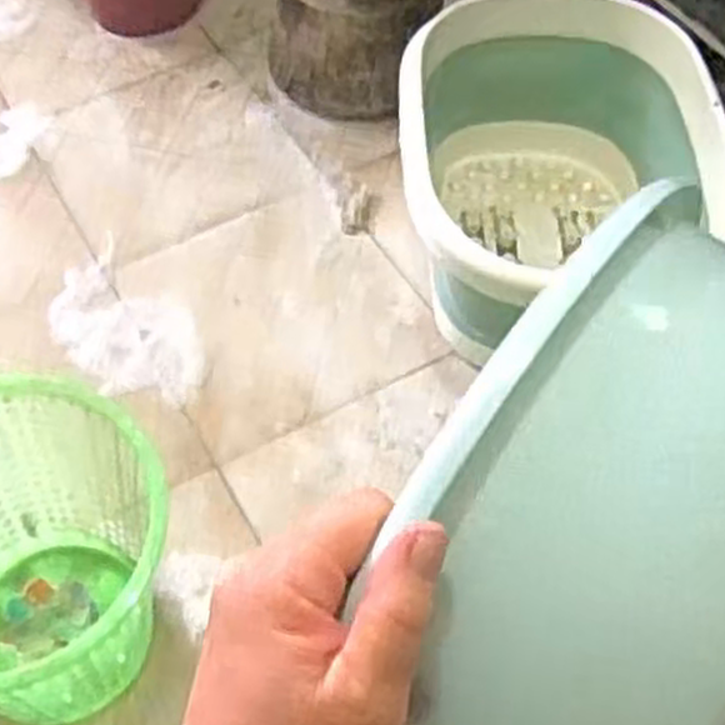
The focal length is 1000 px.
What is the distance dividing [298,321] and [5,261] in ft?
1.234

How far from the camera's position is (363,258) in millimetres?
1239

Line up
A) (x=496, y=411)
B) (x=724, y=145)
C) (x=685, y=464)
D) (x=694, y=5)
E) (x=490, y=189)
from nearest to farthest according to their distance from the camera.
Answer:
(x=496, y=411) < (x=685, y=464) < (x=724, y=145) < (x=694, y=5) < (x=490, y=189)

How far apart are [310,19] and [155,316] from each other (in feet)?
1.492

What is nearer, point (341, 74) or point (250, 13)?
point (341, 74)

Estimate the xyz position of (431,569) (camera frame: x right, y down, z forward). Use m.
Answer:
(0.021, 0.064, 0.310)

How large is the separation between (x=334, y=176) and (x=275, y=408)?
14.70 inches

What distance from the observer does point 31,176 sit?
1.301 meters

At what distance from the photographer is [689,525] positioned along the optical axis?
0.352m

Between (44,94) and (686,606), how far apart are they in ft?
4.246

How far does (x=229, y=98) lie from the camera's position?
4.670 ft

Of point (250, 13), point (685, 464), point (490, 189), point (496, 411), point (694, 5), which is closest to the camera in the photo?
point (496, 411)

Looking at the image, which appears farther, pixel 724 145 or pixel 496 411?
pixel 724 145

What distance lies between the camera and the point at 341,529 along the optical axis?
1.062ft

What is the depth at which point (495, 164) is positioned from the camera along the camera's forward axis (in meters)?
1.361

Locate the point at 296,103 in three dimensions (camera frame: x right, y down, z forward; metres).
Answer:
(-0.093, -0.364, 1.398)

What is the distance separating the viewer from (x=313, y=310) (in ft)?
3.888

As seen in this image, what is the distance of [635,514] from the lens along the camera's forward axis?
1.176 ft

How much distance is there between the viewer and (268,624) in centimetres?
30.5

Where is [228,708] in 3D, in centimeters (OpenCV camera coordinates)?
(-4.1, 10.6, 30.5)

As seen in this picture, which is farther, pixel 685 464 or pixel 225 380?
pixel 225 380

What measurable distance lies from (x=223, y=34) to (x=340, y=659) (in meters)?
1.356

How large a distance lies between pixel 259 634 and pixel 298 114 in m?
1.169
